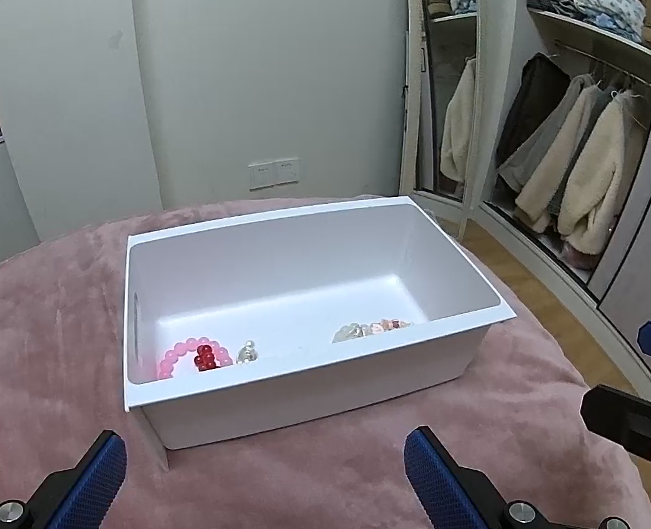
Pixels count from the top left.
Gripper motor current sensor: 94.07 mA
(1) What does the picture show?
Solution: A robot's wrist or gripper camera looks at a white bin holding beaded jewelry on a soft pink cover, with an open wardrobe of hanging clothes behind.
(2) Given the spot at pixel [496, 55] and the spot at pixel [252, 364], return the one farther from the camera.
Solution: spot at pixel [496, 55]
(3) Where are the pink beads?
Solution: In the white bin
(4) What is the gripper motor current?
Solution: The gripper motor current is 94.07 mA.
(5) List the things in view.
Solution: White bin, beaded items, pink cover, wall plates, wardrobe, hanging clothes, gripper fingers
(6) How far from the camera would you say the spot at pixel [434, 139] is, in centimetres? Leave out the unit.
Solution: 201.2
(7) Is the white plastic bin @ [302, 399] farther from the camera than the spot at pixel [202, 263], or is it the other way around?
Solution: spot at pixel [202, 263]
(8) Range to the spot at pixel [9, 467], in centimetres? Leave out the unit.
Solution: 21.0
